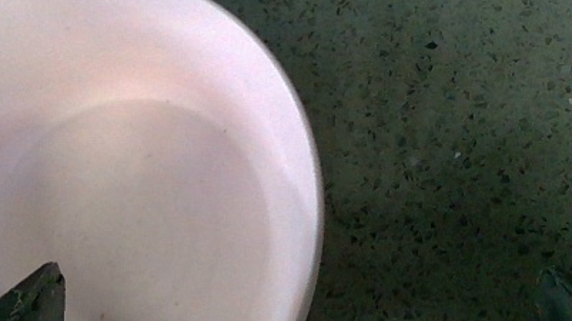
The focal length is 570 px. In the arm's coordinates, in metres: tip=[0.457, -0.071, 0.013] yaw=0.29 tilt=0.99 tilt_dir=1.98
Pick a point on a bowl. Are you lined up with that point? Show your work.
Bowl: at (96, 123)
Going straight down, the gripper lands at: (302, 293)
Error right in the image ≈ -0.065 m
Error up in the image ≈ 0.059 m
Image right, in the arm's axes = (cos(yaw), sin(yaw)) = (cos(0.29), sin(0.29)) = (0.958, 0.286)
Image up, in the arm's axes = (-sin(yaw), cos(yaw)) = (-0.286, 0.958)
Move = error right * image right + error up * image up = -0.065 * (0.958, 0.286) + 0.059 * (-0.286, 0.958) = (-0.079, 0.038) m
New position = tip + move = (0.457, -0.071) + (-0.079, 0.038) = (0.378, -0.033) m
Length of the move = sqrt((-0.079)^2 + 0.038^2) = 0.088 m
Lined up (within 0.02 m)? 0.088 >= 0.02, so no
